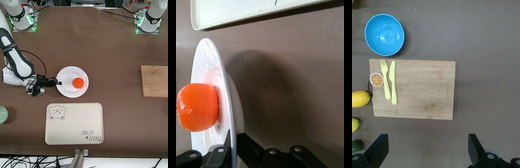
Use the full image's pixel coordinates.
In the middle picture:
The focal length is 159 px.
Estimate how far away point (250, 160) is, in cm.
10.7
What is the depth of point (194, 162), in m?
0.105
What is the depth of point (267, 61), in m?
0.200
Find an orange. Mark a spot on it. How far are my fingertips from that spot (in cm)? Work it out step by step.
Where the fingertips would meet: at (239, 139), depth: about 16.4 cm
Orange: at (197, 106), depth: about 20.1 cm
Forward = object depth - fingertip depth = 20.1 - 16.4 = 3.7 cm
Right of the fingertips: about -5.7 cm
Down from the fingertips: about -2.8 cm
Straight-line distance = sqrt(forward^2 + right^2 + down^2) = sqrt(3.7^2 + (-5.7)^2 + (-2.8)^2) = 7.3 cm
